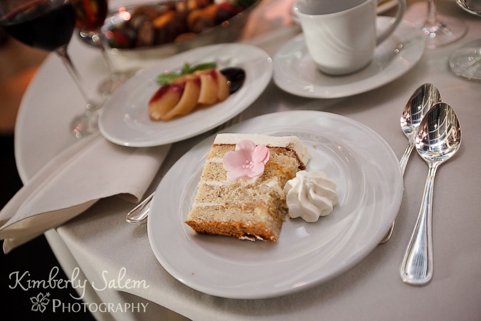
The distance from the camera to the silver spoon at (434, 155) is 0.471 metres.
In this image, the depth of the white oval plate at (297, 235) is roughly 0.433 metres.
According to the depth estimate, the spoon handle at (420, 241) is 0.410 metres from the camera.
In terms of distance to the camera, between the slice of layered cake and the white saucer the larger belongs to the white saucer.
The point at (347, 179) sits 0.465 metres from the camera.
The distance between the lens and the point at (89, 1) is 0.736 metres.
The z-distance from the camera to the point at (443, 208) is 0.429 metres.
